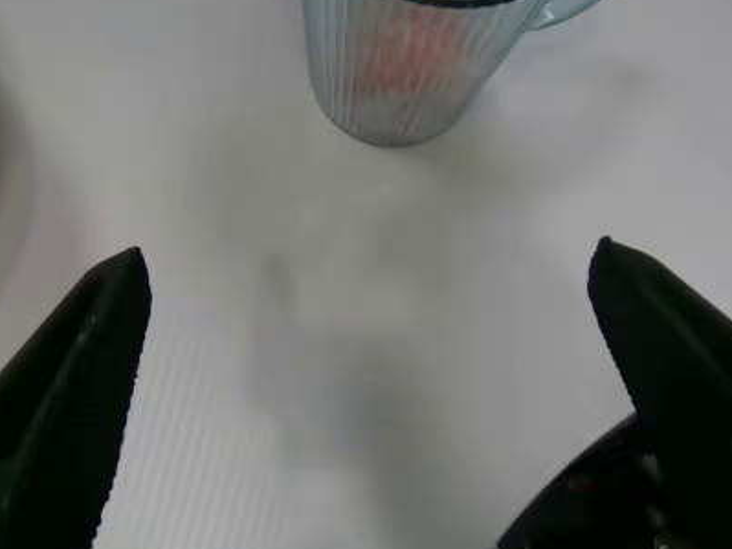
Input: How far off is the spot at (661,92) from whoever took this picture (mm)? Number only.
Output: 271
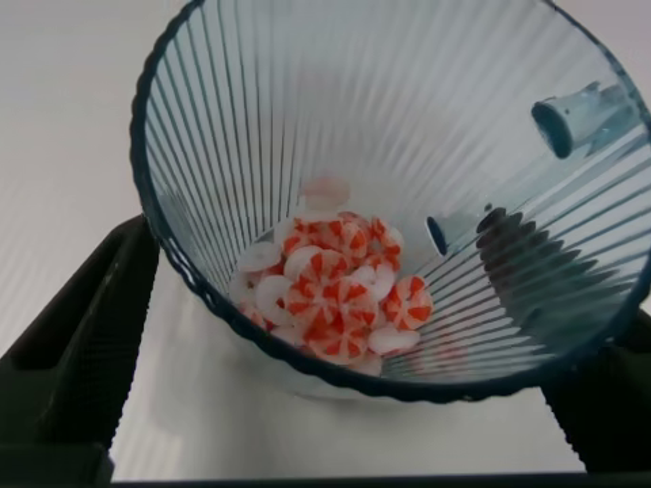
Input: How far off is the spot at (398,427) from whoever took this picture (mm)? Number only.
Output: 157
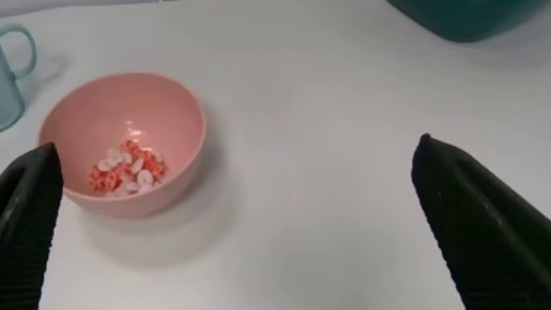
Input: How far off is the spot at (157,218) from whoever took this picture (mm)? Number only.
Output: 421
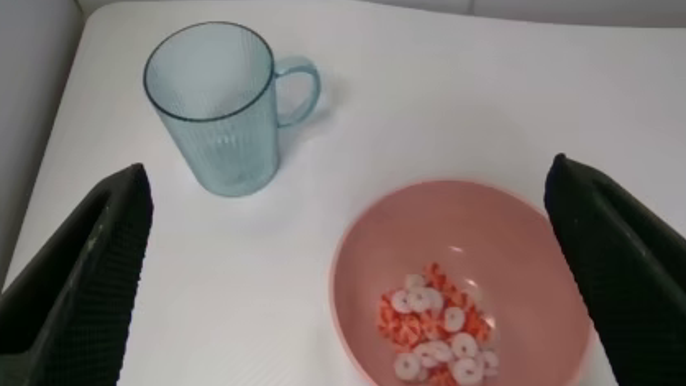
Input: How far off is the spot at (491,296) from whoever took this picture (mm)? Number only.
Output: 363
